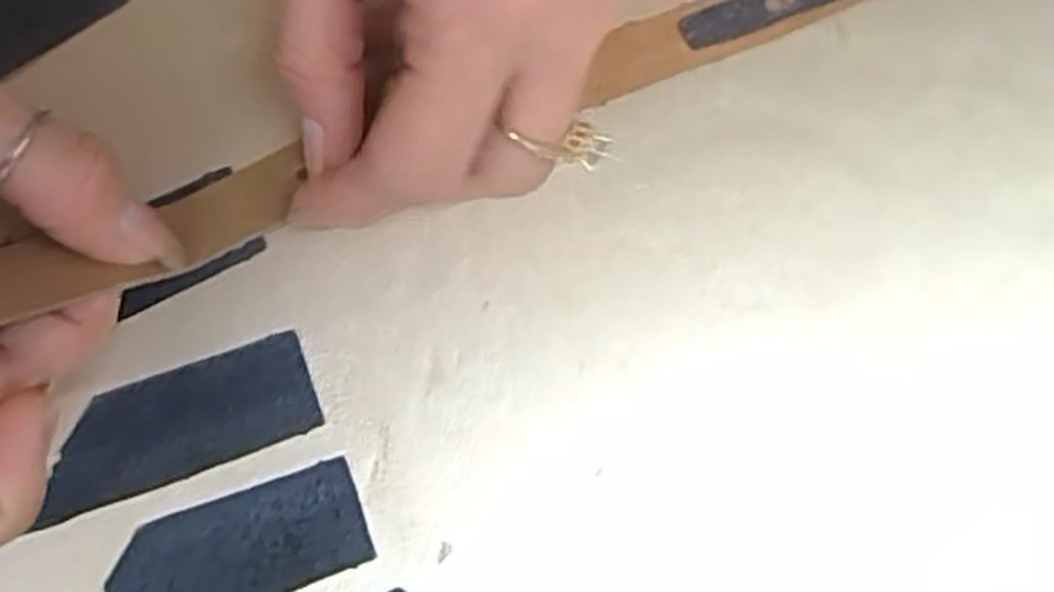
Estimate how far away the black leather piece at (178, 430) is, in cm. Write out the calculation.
Opposite edges: (37, 518), (323, 417)
Actual size ≈ 6.6 cm
Size in the image = √((323 - 37)² + (518 - 417)²) = 303 px
Focal length ≈ 990 px
Distance from the camera = focal length · actual size / size in the image = 990 · 6.6 / 303 = 21.6 cm
